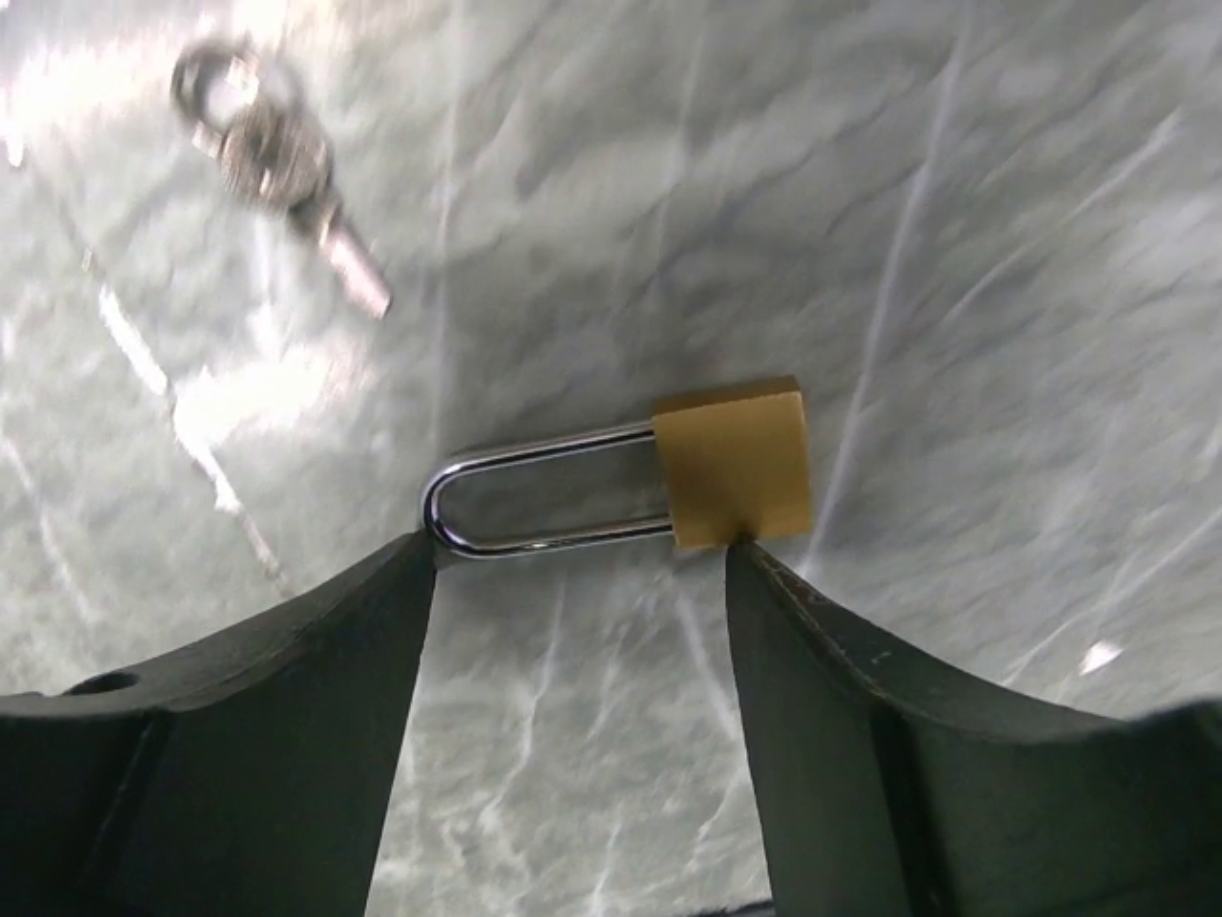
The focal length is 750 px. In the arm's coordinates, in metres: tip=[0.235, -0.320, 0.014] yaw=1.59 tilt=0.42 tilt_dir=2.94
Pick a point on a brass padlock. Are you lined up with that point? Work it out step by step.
Brass padlock: pixel (732, 444)
Going straight down, the gripper lands at: (578, 540)
Error right in the picture: about 0.028 m
Error up in the picture: about 0.024 m
Picture right, in the arm's axes = (cos(yaw), sin(yaw)) = (cos(1.59), sin(1.59)) = (-0.019, 1.000)
Picture up, in the arm's axes = (-sin(yaw), cos(yaw)) = (-1.000, -0.019)
Move = error right * picture right + error up * picture up = 0.028 * (-0.019, 1.000) + 0.024 * (-1.000, -0.019) = (-0.025, 0.028) m
Goal = tip + move = (0.235, -0.320) + (-0.025, 0.028) = (0.210, -0.292) m
Distance to move = sqrt((-0.025)^2 + 0.028^2) = 0.038 m
Lined up (within 0.02 m)? 0.038 >= 0.02, so no
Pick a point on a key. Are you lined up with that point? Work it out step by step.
Key: pixel (273, 157)
Going straight down, the gripper lands at: (578, 540)
Error right in the picture: about -0.046 m
Error up in the picture: about 0.073 m
Picture right, in the arm's axes = (cos(yaw), sin(yaw)) = (cos(1.59), sin(1.59)) = (-0.019, 1.000)
Picture up, in the arm's axes = (-sin(yaw), cos(yaw)) = (-1.000, -0.019)
Move = error right * picture right + error up * picture up = -0.046 * (-0.019, 1.000) + 0.073 * (-1.000, -0.019) = (-0.072, -0.047) m
Goal = tip + move = (0.235, -0.320) + (-0.072, -0.047) = (0.163, -0.367) m
Distance to move = sqrt((-0.072)^2 + (-0.047)^2) = 0.086 m
Lined up (within 0.02 m)? 0.086 >= 0.02, so no
